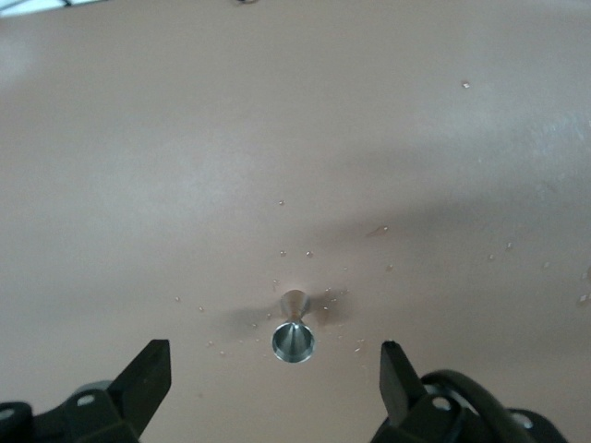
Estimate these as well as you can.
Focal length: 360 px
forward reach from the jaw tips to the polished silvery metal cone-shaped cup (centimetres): 22.4
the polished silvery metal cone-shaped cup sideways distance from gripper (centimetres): 0.5 to the right
